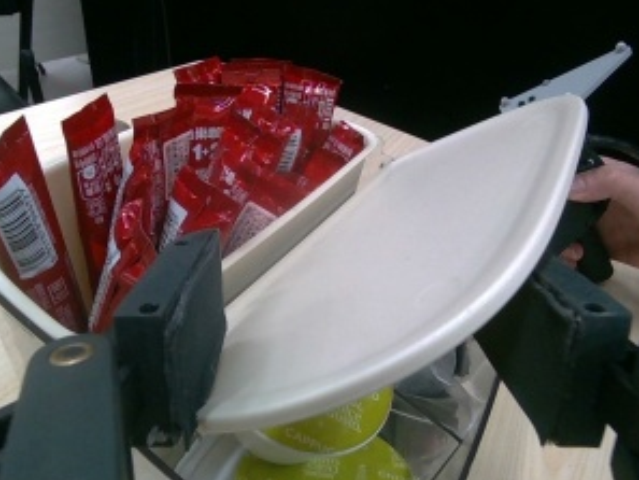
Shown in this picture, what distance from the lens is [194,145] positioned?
0.170 meters

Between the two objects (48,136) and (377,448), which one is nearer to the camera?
(377,448)

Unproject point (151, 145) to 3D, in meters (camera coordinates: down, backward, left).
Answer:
(-0.031, -0.151, 0.055)

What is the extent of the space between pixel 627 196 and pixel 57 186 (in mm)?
327

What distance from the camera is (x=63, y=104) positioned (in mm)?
470

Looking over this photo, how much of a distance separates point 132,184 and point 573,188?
0.953 feet

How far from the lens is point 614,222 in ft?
1.161

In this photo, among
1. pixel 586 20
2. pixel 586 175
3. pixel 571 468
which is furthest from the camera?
pixel 586 20

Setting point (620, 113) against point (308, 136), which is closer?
point (308, 136)

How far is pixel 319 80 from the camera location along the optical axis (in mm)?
208

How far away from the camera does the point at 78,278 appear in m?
0.161

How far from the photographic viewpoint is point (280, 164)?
7.64 inches

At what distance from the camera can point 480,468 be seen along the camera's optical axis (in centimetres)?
24.8

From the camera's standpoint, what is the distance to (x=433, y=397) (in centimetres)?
16.4

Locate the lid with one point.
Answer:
[416,265]

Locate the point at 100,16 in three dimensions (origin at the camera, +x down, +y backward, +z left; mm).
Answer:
(-641, -1296, 628)

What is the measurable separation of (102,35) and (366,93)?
869 mm

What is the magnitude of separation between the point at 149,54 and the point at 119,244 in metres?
1.321
